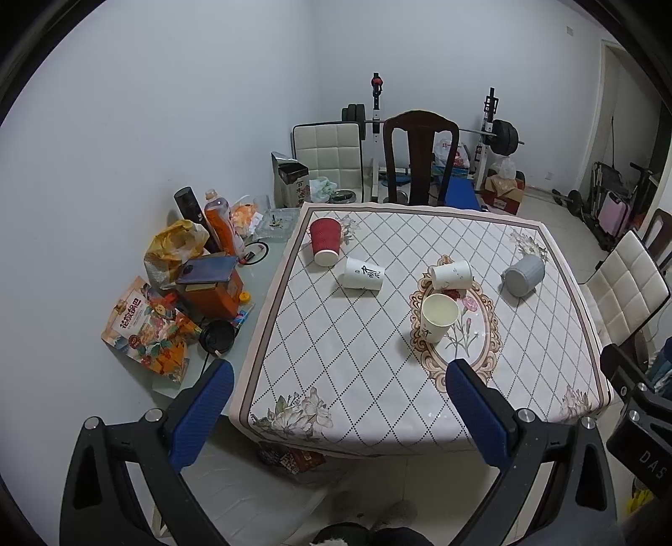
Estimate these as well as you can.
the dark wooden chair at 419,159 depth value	49 inches
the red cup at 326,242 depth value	25 inches
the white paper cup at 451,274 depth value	22 inches
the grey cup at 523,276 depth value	20 inches
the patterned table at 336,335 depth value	21 inches
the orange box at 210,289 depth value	20 inches
